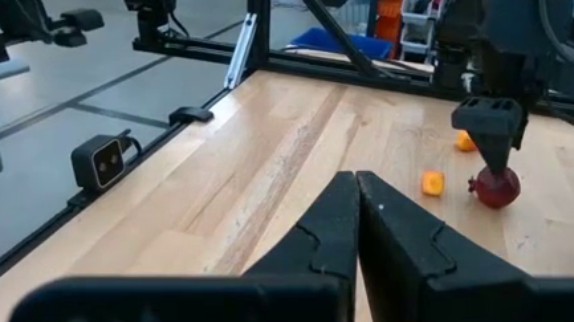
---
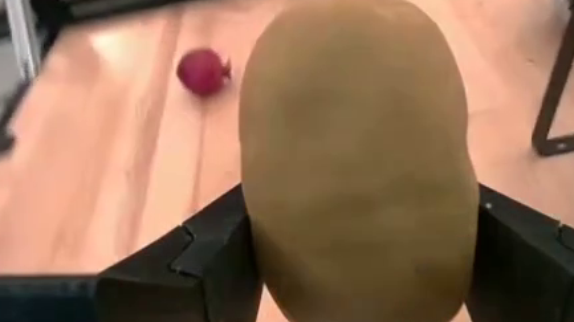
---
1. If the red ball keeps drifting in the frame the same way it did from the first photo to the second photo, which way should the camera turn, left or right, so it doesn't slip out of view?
left
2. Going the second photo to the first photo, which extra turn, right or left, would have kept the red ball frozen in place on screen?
right
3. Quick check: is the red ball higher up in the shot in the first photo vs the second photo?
no
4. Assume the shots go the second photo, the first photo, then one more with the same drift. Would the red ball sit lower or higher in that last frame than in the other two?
lower
